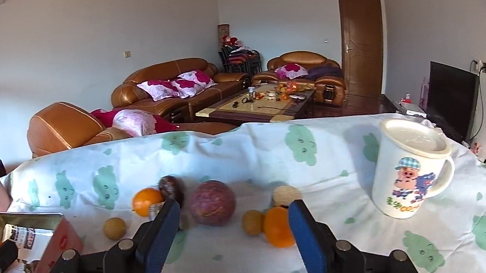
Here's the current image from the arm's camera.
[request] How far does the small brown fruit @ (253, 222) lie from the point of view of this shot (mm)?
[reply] 197 mm
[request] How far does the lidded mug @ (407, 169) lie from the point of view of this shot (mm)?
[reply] 154 mm
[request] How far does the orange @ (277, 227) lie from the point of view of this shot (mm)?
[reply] 178 mm
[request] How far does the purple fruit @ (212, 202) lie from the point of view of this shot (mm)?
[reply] 197 mm
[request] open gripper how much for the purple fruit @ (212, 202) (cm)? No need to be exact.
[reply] 5 cm
